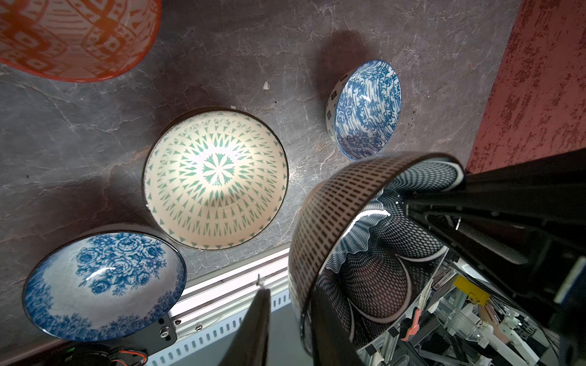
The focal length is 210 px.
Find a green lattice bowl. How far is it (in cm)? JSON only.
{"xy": [216, 176], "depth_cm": 21.6}
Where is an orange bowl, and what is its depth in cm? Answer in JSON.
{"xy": [78, 41], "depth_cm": 15.8}
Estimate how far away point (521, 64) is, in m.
0.494
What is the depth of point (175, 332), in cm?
29.6
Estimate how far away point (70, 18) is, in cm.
15.5
